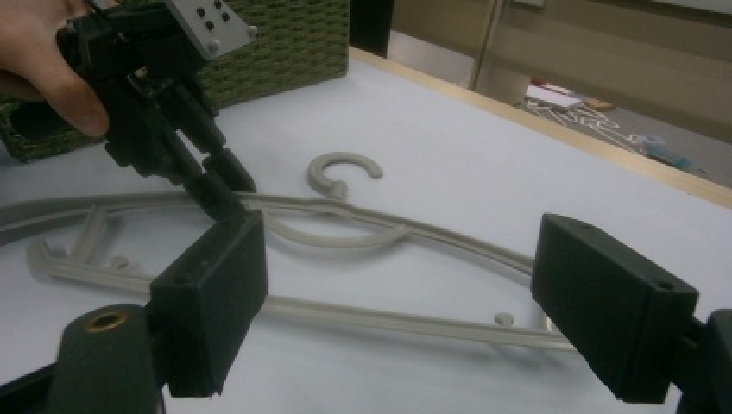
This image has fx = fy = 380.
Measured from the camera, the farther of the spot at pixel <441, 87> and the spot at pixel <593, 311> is the spot at pixel <441, 87>.
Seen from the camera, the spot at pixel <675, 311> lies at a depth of 0.066 m.
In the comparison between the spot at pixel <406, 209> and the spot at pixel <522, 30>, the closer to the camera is the spot at pixel <406, 209>.
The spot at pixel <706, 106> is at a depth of 1.302 m.
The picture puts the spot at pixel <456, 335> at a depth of 0.208 m.
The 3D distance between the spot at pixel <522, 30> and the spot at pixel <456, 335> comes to 1.733 m.
